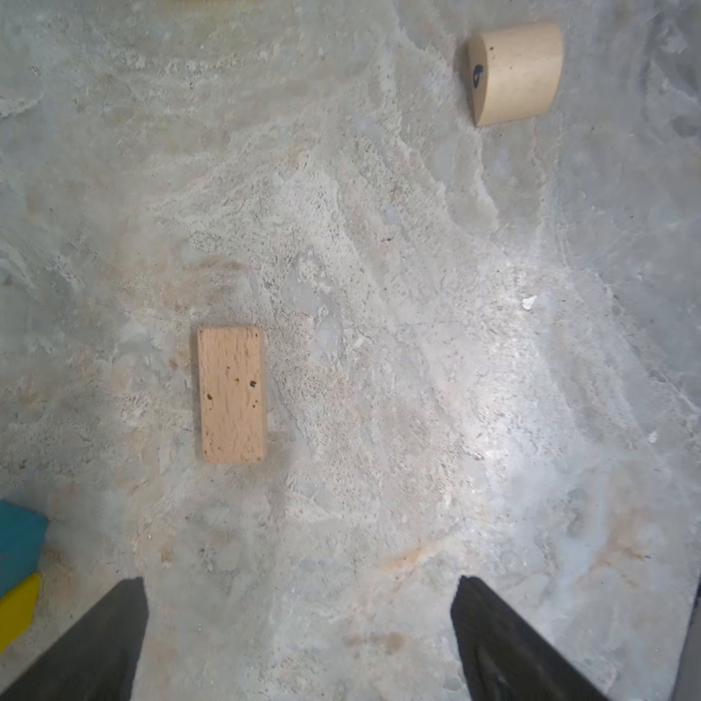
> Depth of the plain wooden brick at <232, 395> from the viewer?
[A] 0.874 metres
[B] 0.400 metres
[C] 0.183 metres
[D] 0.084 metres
[C] 0.183 metres
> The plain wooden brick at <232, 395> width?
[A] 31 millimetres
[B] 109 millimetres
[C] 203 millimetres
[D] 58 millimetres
[A] 31 millimetres
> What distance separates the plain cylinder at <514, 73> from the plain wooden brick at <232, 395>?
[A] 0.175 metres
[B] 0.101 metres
[A] 0.175 metres
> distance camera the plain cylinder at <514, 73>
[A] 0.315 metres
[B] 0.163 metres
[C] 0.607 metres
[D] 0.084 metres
[B] 0.163 metres
